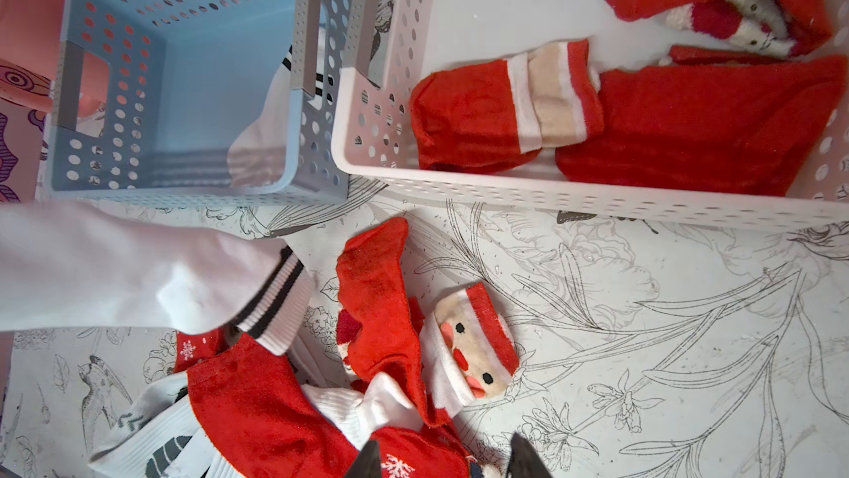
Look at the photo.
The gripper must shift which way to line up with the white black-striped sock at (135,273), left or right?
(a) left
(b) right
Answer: a
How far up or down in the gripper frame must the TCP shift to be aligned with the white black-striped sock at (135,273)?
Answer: 0.7 centimetres up
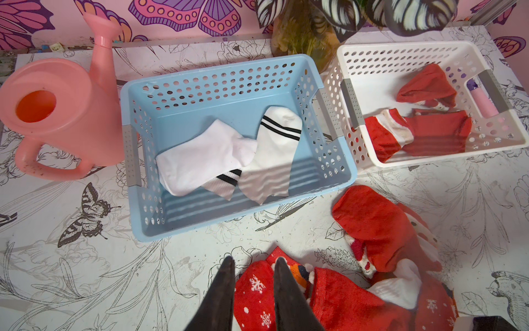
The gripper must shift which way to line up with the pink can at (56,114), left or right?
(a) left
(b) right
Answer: a
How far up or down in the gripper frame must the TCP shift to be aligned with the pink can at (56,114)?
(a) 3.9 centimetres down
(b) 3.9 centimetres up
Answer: b
